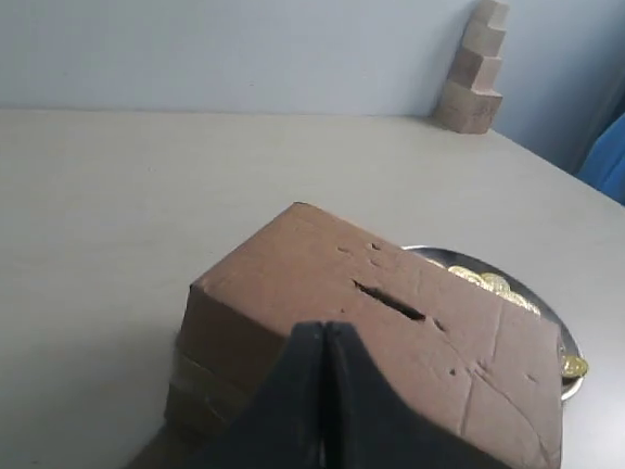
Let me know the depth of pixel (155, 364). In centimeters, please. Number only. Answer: 35.1
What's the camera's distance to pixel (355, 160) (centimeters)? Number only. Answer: 73.4
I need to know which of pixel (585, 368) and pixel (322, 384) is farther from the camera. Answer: pixel (585, 368)
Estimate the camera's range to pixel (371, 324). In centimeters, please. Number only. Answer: 27.5
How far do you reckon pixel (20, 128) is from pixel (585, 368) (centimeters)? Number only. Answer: 57.9
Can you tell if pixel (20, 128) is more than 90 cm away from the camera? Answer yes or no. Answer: no
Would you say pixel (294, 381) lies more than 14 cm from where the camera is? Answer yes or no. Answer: no
